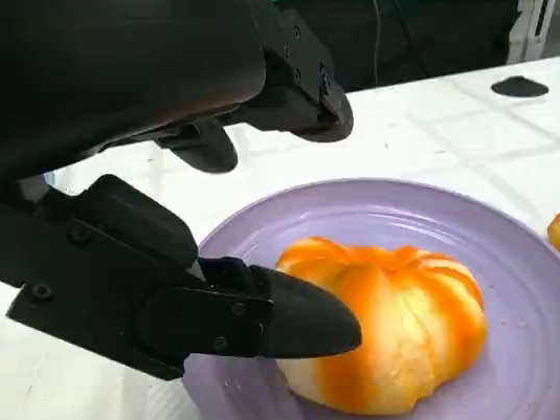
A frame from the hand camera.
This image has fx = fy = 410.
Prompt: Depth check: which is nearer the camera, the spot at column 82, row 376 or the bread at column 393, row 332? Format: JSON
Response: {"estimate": "bread at column 393, row 332"}

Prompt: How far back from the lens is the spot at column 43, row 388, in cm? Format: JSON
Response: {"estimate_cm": 21.8}

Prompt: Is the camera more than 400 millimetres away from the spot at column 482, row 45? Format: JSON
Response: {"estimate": true}

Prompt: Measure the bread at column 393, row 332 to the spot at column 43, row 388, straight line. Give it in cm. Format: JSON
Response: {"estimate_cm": 18.6}

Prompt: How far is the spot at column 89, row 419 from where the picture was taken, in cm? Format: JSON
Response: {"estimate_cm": 20.0}

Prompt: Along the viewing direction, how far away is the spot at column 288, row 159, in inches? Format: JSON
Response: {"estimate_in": 15.7}

